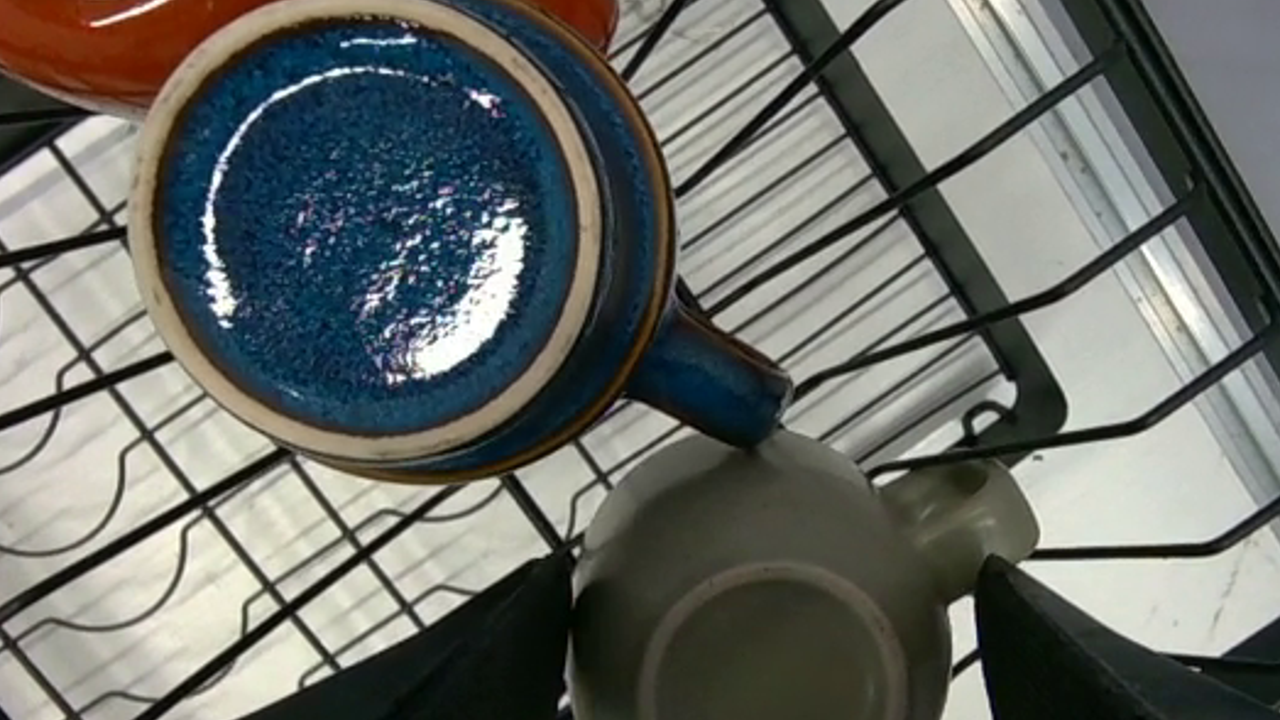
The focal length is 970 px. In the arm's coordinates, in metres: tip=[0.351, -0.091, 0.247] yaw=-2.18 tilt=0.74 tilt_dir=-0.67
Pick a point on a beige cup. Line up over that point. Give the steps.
Beige cup: at (764, 642)
Going straight down, the gripper lands at: (761, 522)
Offset right in the image ~ -0.001 m
Offset up in the image ~ -0.009 m
Image right, in the arm's axes = (cos(yaw), sin(yaw)) = (cos(-2.18), sin(-2.18)) = (-0.572, -0.820)
Image up, in the arm's axes = (-sin(yaw), cos(yaw)) = (0.820, -0.572)
Move = offset right * image right + offset up * image up = -0.001 * (-0.572, -0.820) + (-0.009) * (0.820, -0.572) = (-0.007, 0.006) m
Goal = tip + move = (0.351, -0.091) + (-0.007, 0.006) = (0.344, -0.085) m
Length of the move = sqrt((-0.007)**2 + 0.006**2) = 0.009 m
Lined up before moving (within 0.02 m)? 0.009 < 0.02, so yes
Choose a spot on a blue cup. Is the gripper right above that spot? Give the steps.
Blue cup: at (405, 209)
Going straight down, the gripper lands at: (761, 522)
Offset right in the image ~ -0.040 m
Offset up in the image ~ 0.044 m
Image right, in the arm's axes = (cos(yaw), sin(yaw)) = (cos(-2.18), sin(-2.18)) = (-0.572, -0.820)
Image up, in the arm's axes = (-sin(yaw), cos(yaw)) = (0.820, -0.572)
Move = offset right * image right + offset up * image up = -0.040 * (-0.572, -0.820) + 0.044 * (0.820, -0.572) = (0.059, 0.008) m
Goal = tip + move = (0.351, -0.091) + (0.059, 0.008) = (0.410, -0.083) m
Length of the move = sqrt(0.059**2 + 0.008**2) = 0.060 m
Lined up (within 0.02 m)? 0.060 >= 0.02, so no
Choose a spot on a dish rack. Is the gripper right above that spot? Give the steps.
Dish rack: at (960, 194)
Going straight down, the gripper lands at: (761, 522)
Offset right in the image ~ 0.087 m
Offset up in the image ~ 0.068 m
Image right, in the arm's axes = (cos(yaw), sin(yaw)) = (cos(-2.18), sin(-2.18)) = (-0.572, -0.820)
Image up, in the arm's axes = (-sin(yaw), cos(yaw)) = (0.820, -0.572)
Move = offset right * image right + offset up * image up = 0.087 * (-0.572, -0.820) + 0.068 * (0.820, -0.572) = (0.006, -0.110) m
Goal = tip + move = (0.351, -0.091) + (0.006, -0.110) = (0.357, -0.201) m
Length of the move = sqrt(0.006**2 + (-0.110)**2) = 0.110 m
Lined up (within 0.02 m)? 0.110 >= 0.02, so no
